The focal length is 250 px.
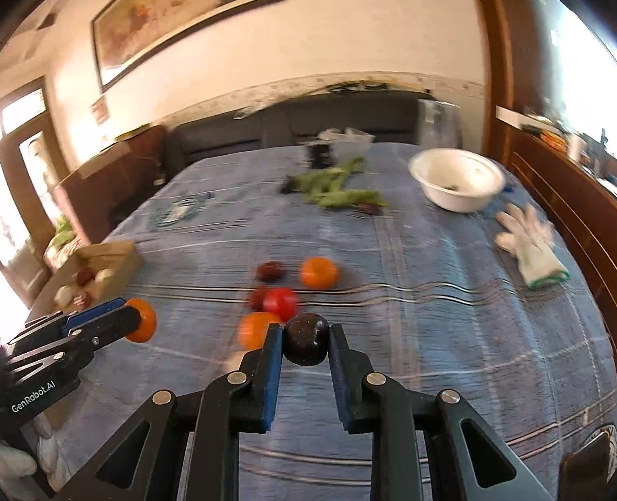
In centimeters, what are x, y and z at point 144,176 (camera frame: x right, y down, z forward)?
(-116.4, -55.1, 143.9)

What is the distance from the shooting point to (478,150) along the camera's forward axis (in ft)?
3.945

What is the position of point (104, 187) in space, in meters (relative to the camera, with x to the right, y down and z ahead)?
(-1.306, -0.438, 1.157)

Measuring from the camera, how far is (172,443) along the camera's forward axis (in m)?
0.048

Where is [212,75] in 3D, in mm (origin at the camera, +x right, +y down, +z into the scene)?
(-654, -1243, 1319)

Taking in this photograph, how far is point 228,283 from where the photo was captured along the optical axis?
27.2cm

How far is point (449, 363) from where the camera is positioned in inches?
6.37

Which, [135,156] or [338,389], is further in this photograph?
[135,156]

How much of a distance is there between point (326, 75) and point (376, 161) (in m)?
1.129

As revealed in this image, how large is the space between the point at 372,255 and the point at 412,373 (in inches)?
5.53

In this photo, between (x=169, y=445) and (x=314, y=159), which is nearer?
(x=169, y=445)

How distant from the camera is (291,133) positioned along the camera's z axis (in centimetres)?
125.4

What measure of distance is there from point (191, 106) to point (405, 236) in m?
1.897

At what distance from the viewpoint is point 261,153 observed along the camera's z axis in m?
0.656

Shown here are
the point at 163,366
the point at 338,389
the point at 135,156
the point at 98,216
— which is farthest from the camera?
the point at 135,156

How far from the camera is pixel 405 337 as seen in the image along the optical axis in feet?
0.623

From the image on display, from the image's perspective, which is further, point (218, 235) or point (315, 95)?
point (315, 95)

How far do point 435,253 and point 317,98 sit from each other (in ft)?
4.160

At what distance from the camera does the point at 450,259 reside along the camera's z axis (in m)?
0.244

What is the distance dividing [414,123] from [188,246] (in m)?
1.237

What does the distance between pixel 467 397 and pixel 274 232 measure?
0.954 ft

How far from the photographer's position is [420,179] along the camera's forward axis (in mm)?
319

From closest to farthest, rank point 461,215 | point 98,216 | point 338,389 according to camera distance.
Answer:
1. point 338,389
2. point 461,215
3. point 98,216
